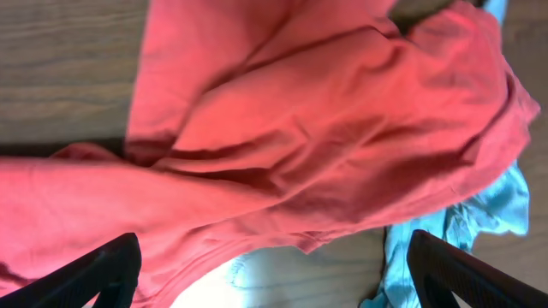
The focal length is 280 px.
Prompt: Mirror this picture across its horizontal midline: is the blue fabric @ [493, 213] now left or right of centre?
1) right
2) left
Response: 1

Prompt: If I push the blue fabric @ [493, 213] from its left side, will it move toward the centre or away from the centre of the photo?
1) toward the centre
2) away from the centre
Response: 2

